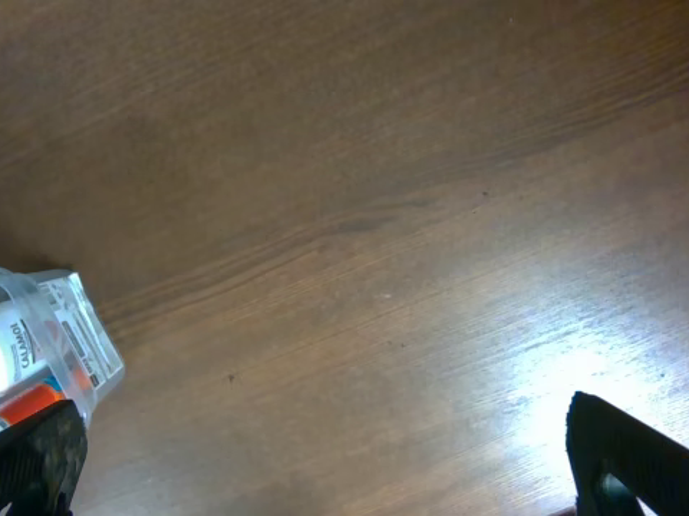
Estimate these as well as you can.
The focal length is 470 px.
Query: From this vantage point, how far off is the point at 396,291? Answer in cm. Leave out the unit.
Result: 40.7
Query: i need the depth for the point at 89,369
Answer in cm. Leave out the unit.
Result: 33.9
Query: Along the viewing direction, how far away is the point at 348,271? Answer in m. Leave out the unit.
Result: 0.403
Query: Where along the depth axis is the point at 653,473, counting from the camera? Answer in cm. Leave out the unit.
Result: 7.4
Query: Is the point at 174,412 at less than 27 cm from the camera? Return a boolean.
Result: False
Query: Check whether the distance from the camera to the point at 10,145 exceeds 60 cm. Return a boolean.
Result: False
